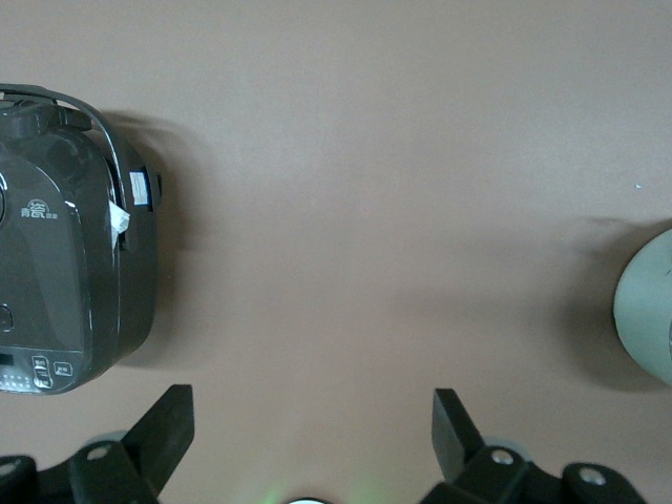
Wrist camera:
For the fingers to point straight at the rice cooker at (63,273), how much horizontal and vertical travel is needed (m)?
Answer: left 0.317, up 0.014
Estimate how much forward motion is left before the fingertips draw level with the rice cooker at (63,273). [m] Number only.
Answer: 0.315
